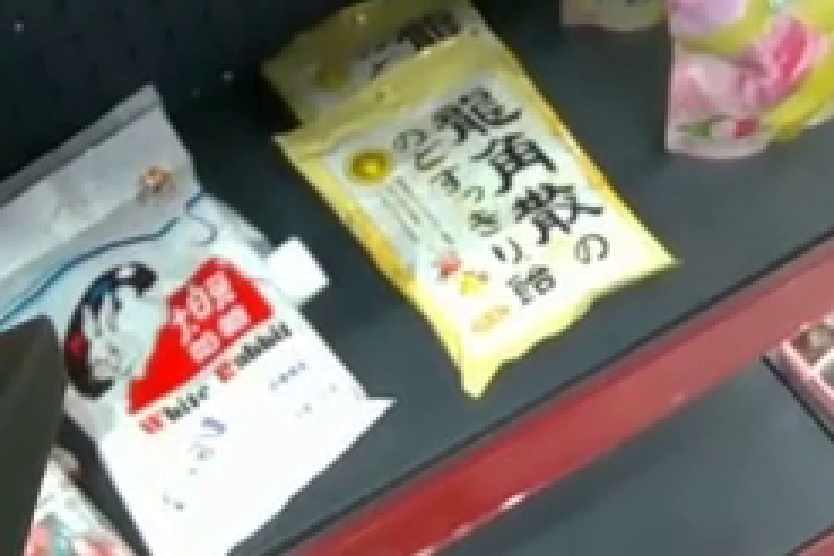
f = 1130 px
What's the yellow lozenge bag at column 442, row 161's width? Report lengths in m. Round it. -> 0.13 meters
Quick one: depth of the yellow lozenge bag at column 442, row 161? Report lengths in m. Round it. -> 0.61 meters
